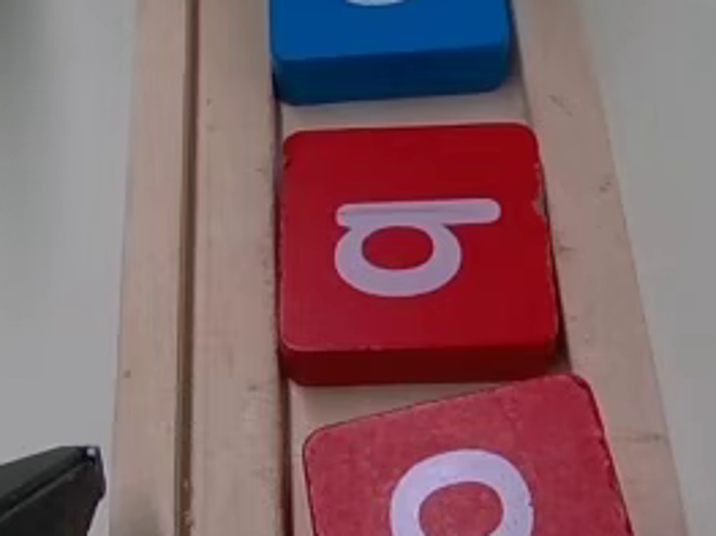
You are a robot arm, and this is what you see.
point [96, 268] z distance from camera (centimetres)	14.3
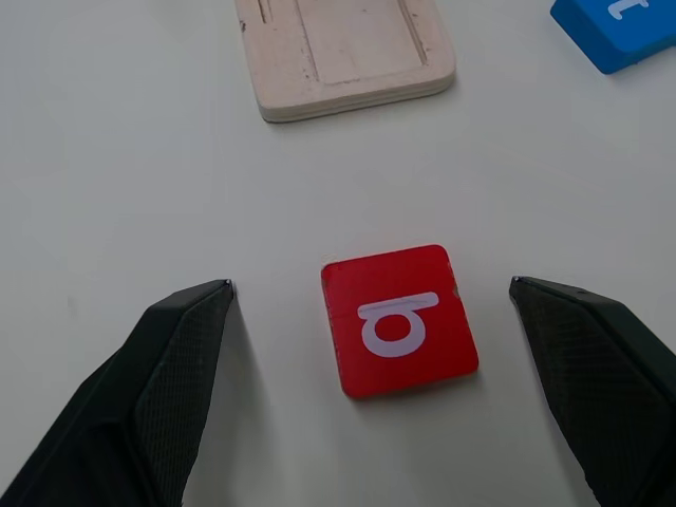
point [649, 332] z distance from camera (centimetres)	6.8
